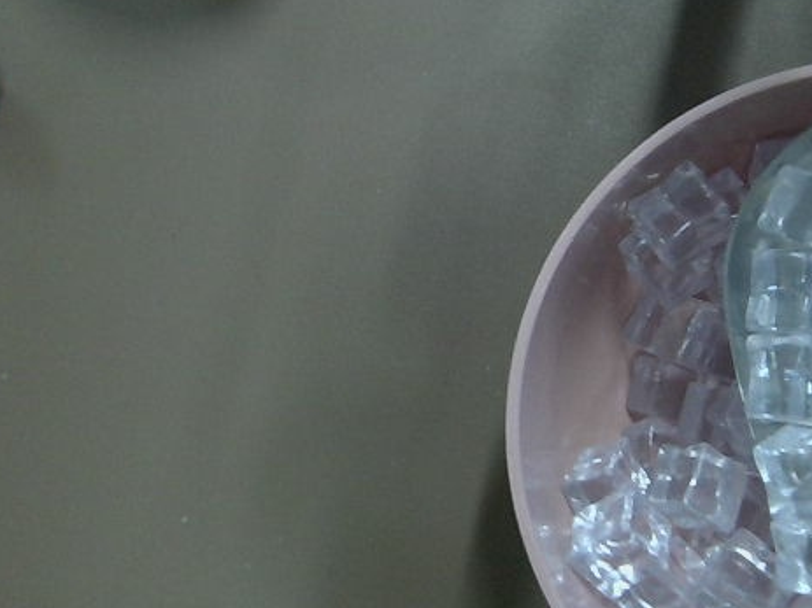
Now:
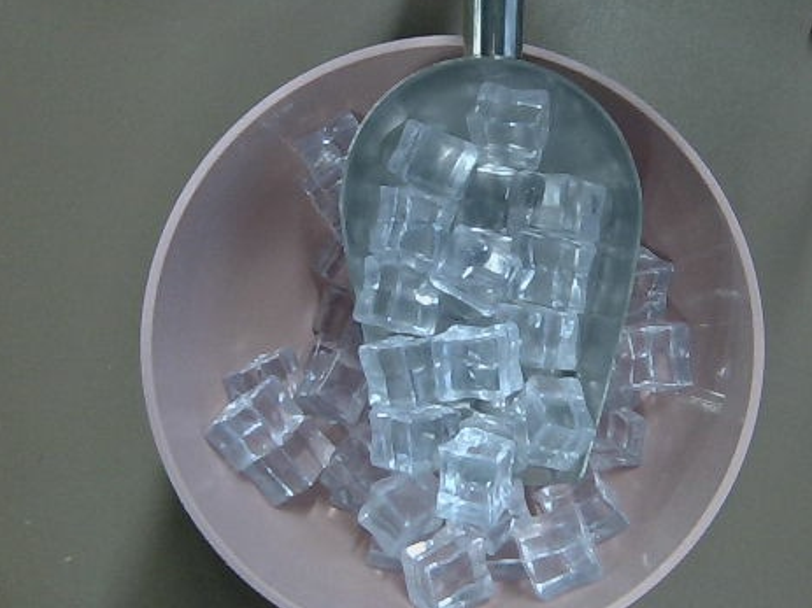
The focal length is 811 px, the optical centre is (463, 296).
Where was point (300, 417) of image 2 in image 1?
[667, 531]
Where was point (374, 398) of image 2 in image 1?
[775, 508]
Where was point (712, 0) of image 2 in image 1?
out of view
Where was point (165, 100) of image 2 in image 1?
[419, 163]
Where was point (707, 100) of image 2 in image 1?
out of view
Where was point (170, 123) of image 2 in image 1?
[427, 188]
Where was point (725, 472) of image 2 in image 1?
out of view
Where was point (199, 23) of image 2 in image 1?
[445, 73]
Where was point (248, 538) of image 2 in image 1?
out of view
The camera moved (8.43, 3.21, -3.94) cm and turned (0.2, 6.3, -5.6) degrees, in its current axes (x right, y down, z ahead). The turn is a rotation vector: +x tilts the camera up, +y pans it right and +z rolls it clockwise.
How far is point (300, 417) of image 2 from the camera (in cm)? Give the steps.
In image 1: (667, 531)
Lens distortion: small
Corrected for the turn = (667, 531) rotated by (-0.2, -6.3, 5.6) degrees = (551, 544)
Shift in x = 551 - 300 = 251 px
Pixels from centre = 551 - 463 = 88 px
Depth = (focal length × move right - pixels from centre × move ahead) / shift = (811 × 8.43 - 88 × (-3.94)) / 251 = (6836.73 - (-346.72)) / 251 = 7183.45 / 251 = 28.6 cm
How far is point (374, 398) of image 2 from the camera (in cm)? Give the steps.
In image 1: (775, 508)
Lens distortion: small
Corrected for the turn = (775, 508) rotated by (-0.2, -6.3, 5.6) degrees = (656, 528)
Shift in x = 656 - 374 = 282 px
Pixels from centre = 656 - 463 = 193 px
Depth = (focal length × move right - pixels from centre × move ahead) / shift = (811 × 8.43 - 193 × (-3.94)) / 282 = (6836.73 - (-760.42)) / 282 = 7597.15 / 282 = 26.9 cm
